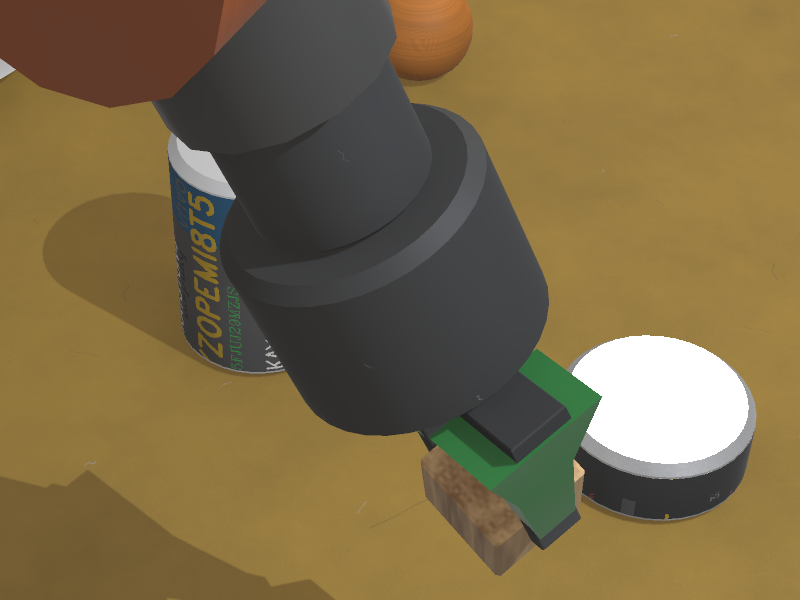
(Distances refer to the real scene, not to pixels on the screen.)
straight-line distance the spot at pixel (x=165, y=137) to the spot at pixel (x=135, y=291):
122 mm
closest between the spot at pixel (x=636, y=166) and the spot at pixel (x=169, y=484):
The spot at pixel (x=169, y=484)
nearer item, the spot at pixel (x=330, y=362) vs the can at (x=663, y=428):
The spot at pixel (x=330, y=362)
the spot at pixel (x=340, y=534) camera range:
766 mm
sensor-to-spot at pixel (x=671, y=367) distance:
795 mm
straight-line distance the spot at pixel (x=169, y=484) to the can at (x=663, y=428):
212 mm
